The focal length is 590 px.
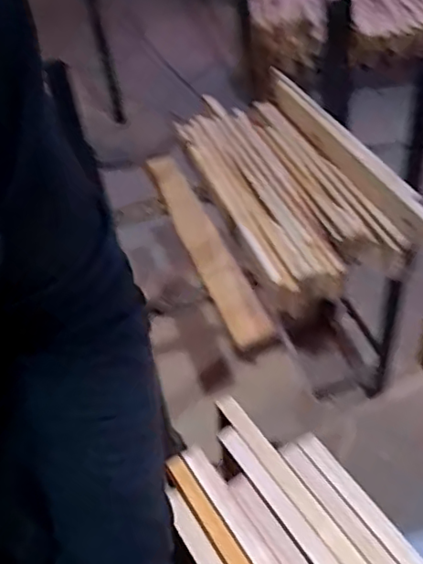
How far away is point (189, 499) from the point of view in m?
0.422

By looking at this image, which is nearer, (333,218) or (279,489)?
(279,489)

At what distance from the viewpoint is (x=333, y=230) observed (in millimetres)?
923

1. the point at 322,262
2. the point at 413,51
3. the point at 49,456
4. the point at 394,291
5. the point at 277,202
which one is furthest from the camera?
the point at 413,51

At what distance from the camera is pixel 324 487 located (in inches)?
16.64

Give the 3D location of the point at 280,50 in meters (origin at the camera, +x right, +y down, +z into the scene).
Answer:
(0.237, -0.799, 2.003)

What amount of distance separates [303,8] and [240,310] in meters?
1.587

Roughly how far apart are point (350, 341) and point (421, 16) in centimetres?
136.6

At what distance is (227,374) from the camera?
46.84 inches

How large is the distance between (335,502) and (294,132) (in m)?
0.838

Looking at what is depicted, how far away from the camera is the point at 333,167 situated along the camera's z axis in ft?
3.359

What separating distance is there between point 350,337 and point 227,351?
36.0cm

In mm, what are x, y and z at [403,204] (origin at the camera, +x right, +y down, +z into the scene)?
(282, -114, 863)

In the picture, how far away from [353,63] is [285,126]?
1.184 metres

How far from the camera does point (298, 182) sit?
3.339 feet

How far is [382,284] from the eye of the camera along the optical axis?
128.7 cm

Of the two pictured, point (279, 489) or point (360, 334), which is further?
point (360, 334)

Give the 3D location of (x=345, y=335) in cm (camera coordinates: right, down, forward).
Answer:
(32.5, 12.9, 143.5)

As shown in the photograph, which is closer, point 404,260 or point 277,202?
point 404,260

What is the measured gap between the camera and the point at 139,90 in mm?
2014

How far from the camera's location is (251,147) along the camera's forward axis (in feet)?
3.680

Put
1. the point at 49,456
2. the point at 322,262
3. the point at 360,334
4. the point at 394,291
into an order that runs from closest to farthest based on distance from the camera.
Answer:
the point at 49,456 → the point at 322,262 → the point at 394,291 → the point at 360,334

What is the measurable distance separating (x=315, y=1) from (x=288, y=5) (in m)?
0.107
